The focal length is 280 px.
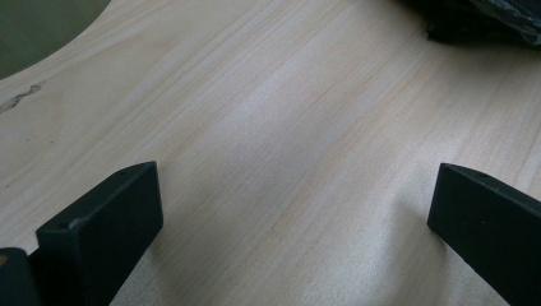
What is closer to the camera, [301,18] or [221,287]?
[221,287]

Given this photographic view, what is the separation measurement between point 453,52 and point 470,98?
0.091 feet

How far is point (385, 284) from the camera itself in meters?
0.088

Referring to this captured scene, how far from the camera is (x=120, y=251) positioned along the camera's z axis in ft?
0.216

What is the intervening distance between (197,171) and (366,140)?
0.222 feet

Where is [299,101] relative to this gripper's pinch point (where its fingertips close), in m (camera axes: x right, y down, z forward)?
(0.003, -0.030, 0.006)

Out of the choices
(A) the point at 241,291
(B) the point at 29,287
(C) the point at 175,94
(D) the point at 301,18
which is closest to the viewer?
(B) the point at 29,287

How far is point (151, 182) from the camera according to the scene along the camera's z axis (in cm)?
7.9

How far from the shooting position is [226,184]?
103 millimetres

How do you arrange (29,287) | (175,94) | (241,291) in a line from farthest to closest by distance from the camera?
(175,94) > (241,291) > (29,287)

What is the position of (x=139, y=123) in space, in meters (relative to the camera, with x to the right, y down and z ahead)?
(-0.055, -0.013, 0.115)

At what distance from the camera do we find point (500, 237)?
0.212 ft

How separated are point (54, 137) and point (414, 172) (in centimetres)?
14.3

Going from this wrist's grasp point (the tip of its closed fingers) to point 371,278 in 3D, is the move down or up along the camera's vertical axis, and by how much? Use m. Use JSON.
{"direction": "down", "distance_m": 0.033}

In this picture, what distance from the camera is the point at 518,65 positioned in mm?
129

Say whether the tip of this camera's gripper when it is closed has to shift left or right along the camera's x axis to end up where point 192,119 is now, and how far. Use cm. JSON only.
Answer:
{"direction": "left", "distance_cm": 4.2}

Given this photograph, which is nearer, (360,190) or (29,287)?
(29,287)

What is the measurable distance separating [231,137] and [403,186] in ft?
0.225

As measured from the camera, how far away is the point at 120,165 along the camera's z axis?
0.106 metres

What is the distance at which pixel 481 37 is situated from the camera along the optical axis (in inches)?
5.40

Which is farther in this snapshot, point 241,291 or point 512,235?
point 241,291

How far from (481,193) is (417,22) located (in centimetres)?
11.0

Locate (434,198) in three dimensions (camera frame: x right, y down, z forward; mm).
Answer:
(49, 13, 82)

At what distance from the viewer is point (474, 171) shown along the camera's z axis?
0.077 m

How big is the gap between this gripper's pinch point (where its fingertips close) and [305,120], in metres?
0.022

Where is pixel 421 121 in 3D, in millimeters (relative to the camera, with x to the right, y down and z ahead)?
(63, -13, 115)

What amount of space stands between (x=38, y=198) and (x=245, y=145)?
78 mm
